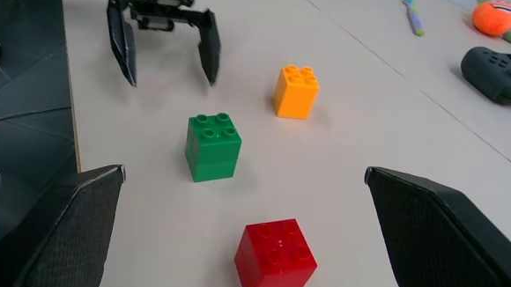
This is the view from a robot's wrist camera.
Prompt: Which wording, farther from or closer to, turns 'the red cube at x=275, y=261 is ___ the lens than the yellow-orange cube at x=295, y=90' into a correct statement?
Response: closer to

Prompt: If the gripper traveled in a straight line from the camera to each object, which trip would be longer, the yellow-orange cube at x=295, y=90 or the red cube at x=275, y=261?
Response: the yellow-orange cube

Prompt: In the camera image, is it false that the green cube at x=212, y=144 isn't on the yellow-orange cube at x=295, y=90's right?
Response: no

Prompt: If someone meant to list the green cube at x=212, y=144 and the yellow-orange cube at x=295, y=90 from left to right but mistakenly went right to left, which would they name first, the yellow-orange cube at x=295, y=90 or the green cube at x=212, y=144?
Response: the yellow-orange cube

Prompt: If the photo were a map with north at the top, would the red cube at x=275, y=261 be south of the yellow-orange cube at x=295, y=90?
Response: yes

